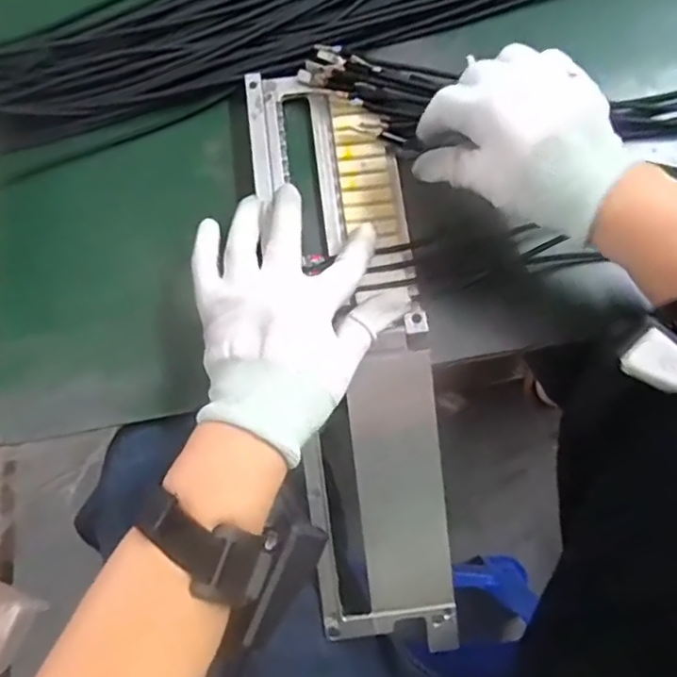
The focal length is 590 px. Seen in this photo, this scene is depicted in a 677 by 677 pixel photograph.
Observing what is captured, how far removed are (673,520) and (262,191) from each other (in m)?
0.377

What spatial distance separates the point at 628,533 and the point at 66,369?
42.7cm

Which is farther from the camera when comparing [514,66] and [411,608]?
[411,608]

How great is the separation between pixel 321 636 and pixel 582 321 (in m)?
0.268

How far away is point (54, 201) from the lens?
0.410 metres

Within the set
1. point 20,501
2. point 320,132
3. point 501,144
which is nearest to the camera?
point 501,144

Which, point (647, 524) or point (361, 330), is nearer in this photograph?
point (361, 330)

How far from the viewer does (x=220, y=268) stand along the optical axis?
35.6cm

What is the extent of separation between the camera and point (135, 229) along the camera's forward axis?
414mm

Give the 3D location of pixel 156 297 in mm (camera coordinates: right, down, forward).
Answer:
(-124, -28, 397)

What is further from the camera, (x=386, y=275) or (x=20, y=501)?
(x=20, y=501)

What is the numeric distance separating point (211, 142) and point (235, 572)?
0.292 metres

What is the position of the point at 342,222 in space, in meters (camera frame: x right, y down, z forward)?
(0.003, -0.079, 0.396)

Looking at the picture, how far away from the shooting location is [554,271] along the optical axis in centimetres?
39.4

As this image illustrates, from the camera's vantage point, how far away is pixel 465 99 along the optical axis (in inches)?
12.97

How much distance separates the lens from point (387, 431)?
0.373m

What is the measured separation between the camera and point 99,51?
0.446m

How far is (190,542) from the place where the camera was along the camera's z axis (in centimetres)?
28.6

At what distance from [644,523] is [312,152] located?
37.1 cm

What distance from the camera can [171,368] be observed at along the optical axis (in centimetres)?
38.1

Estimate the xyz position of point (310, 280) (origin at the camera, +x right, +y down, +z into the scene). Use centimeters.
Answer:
(-1.7, -3.5, 35.3)

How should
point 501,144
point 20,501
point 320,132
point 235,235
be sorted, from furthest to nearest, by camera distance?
1. point 20,501
2. point 320,132
3. point 235,235
4. point 501,144
